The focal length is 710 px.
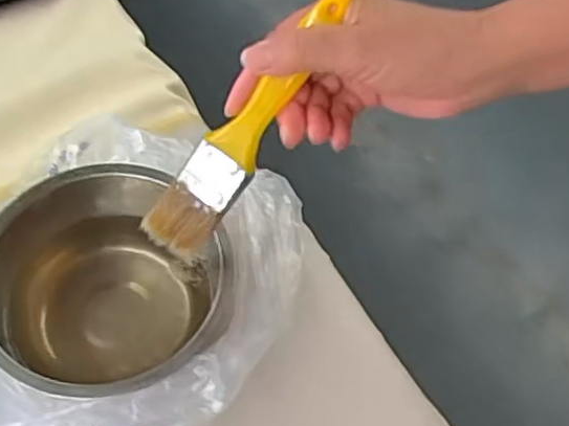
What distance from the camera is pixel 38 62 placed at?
591mm

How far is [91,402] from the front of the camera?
1.261 ft

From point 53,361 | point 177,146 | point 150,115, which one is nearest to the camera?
point 53,361

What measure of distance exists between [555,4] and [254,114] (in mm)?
170

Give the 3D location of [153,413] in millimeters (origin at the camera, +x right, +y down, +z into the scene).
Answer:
(-73, 112, 402)

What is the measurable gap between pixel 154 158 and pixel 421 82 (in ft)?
0.64

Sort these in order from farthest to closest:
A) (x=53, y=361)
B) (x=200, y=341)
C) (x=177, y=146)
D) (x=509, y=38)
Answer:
1. (x=177, y=146)
2. (x=53, y=361)
3. (x=200, y=341)
4. (x=509, y=38)

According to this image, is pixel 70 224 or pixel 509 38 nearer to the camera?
pixel 509 38

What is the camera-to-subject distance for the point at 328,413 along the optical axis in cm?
44.7

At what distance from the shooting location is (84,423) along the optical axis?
392mm

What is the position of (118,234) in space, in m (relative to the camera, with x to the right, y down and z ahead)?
(-0.112, 0.015, 0.486)

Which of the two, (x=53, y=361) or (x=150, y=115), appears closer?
(x=53, y=361)

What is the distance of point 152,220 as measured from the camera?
16.40 inches

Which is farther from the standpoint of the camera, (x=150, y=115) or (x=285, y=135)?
(x=150, y=115)

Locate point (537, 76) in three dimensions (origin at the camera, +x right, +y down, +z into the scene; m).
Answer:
(0.135, -0.073, 0.377)

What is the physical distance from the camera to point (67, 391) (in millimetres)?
384

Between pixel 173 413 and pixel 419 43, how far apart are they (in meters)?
0.24

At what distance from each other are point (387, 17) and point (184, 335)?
234mm

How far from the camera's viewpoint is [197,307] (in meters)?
0.46

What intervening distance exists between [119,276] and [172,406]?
113 mm

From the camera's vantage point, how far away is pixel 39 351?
0.45 meters

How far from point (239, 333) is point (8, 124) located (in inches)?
10.85

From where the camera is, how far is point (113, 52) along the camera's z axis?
601 mm
